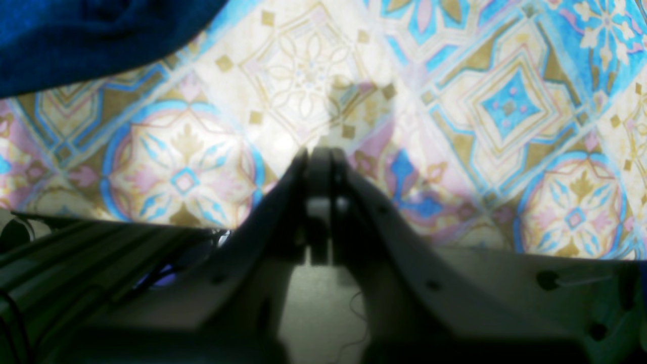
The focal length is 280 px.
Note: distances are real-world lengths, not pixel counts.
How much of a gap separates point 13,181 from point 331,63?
18.6cm

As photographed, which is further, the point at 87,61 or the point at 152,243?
the point at 152,243

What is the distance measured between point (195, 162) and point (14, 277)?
144mm

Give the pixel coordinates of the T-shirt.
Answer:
(92, 35)

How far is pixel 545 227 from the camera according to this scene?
18.3 cm

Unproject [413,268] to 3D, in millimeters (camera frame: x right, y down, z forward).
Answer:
(20, 19, 61)

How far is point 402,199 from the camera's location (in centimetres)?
17.0

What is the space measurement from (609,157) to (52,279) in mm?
382

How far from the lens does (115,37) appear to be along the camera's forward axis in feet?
0.465

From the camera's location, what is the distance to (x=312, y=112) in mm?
158

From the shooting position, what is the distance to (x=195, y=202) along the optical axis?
0.521ft

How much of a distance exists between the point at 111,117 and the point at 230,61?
0.070m

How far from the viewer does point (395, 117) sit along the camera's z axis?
0.535 ft

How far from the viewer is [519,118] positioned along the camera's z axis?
17.1 cm

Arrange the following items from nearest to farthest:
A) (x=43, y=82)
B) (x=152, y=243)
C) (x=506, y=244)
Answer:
1. (x=43, y=82)
2. (x=506, y=244)
3. (x=152, y=243)

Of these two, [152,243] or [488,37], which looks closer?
[488,37]

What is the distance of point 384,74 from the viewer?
159 millimetres

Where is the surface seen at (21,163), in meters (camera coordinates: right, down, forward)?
(-0.163, -0.010, 0.147)
